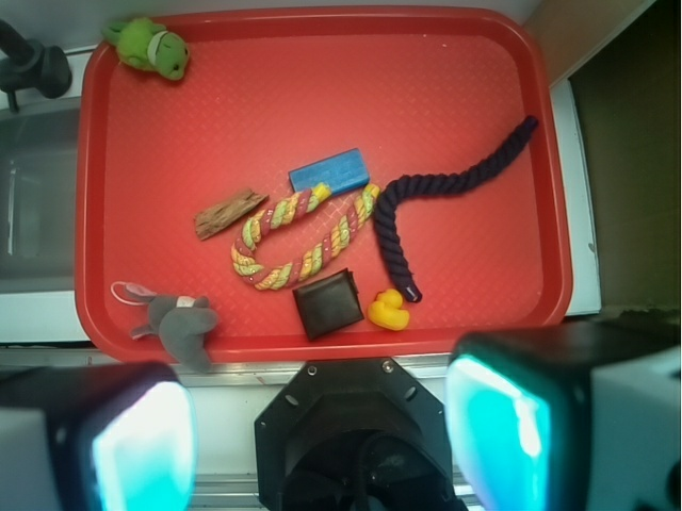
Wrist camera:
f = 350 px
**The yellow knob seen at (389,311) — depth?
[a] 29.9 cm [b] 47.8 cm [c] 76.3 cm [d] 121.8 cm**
a

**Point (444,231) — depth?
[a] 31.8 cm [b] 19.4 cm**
a

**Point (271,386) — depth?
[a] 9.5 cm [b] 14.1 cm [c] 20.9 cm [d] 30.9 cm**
d

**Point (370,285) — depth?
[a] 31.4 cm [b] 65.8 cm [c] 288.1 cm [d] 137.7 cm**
a

